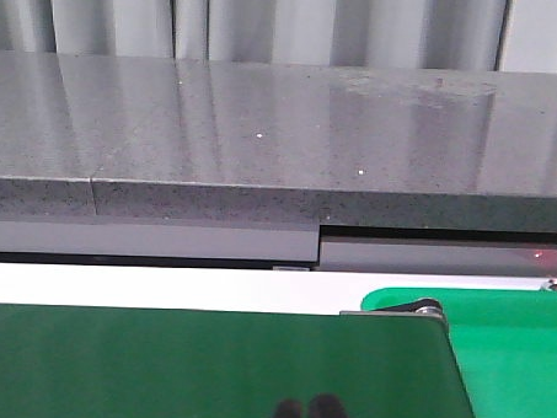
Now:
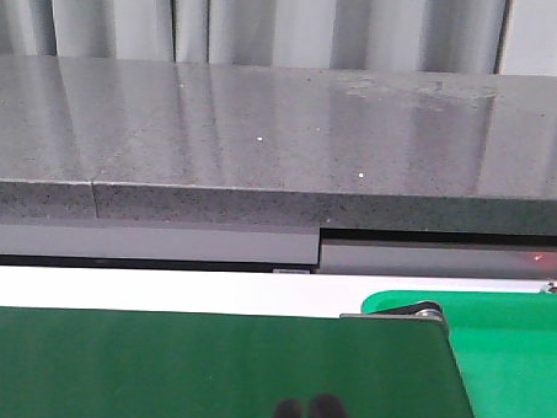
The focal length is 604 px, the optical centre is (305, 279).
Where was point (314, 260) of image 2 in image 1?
[313, 257]
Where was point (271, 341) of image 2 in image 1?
[270, 338]
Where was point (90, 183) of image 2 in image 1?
[89, 180]
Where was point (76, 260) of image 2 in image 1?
[75, 257]
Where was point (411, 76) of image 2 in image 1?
[411, 74]
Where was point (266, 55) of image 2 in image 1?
[266, 53]
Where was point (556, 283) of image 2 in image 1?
[556, 280]
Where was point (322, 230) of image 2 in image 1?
[322, 227]
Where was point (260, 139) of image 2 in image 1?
[259, 136]
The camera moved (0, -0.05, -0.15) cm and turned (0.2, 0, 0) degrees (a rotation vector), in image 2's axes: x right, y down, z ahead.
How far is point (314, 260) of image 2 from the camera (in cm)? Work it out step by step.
Match in image 1: (313, 257)
Lens distortion: small
Corrected for the turn = (313, 257) rotated by (-0.2, 0, 0) degrees = (313, 259)
Disparity in x = 313 - 314 = -1 px, too small to triangulate
Depth: about 63.7 cm
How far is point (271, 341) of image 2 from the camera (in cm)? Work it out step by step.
Match in image 1: (270, 338)
Lens distortion: small
Corrected for the turn = (270, 338) rotated by (-0.2, 0, 0) degrees = (270, 340)
Disparity in x = 270 - 271 = -1 px, too small to triangulate
Depth: about 41.9 cm
